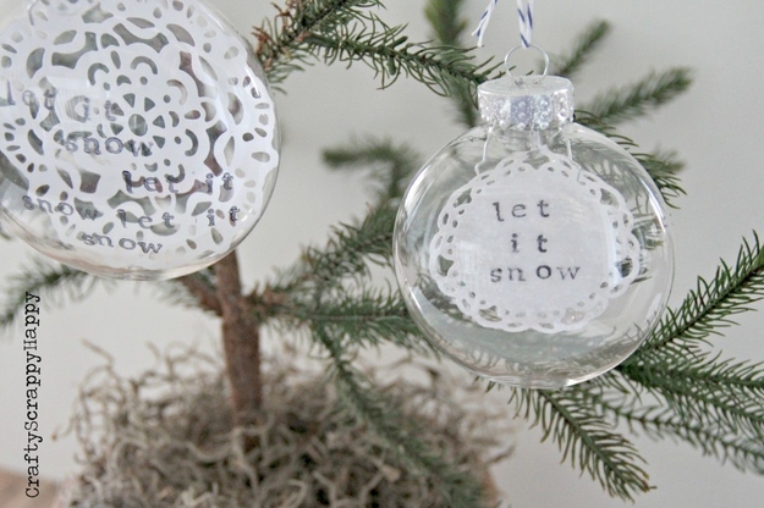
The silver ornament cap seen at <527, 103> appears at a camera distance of 33.9 cm.
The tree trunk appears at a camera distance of 51.2 cm.
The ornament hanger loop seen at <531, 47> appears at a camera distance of 37.0 cm.
